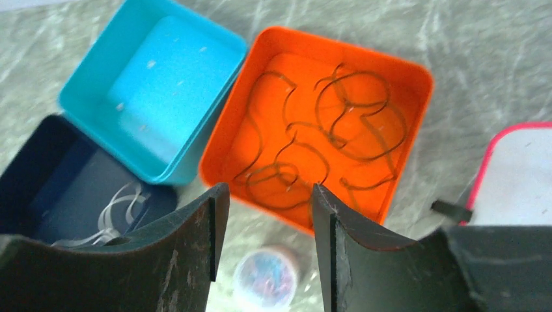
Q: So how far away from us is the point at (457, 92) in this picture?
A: Maybe 30.3 centimetres.
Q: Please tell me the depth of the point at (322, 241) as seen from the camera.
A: Its depth is about 10.8 centimetres.
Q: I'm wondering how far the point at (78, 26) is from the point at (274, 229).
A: Roughly 42.8 centimetres.
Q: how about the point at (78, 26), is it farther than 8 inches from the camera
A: yes
